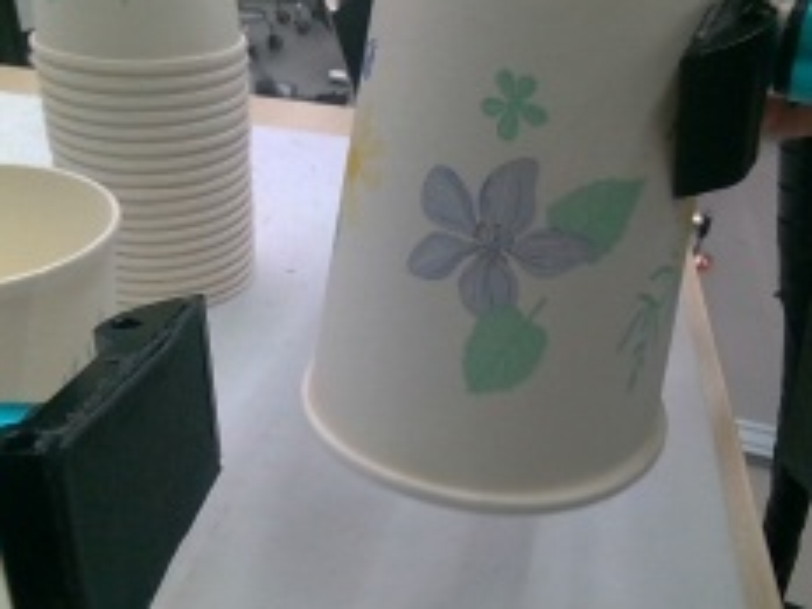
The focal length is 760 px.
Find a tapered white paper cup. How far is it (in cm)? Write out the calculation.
Position in the image: (509, 257)
Edges: (344, 190), (683, 240)
Span in pixels = sqrt((683 - 344)^2 + (240 - 190)^2) = 343 px
Real span: about 5.3 cm
Distance from the camera = focal length * real span / span in pixels = 760 * 5.3 / 343 = 11.7 cm
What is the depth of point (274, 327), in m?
0.291
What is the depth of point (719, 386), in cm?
28.3
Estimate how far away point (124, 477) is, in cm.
7.5
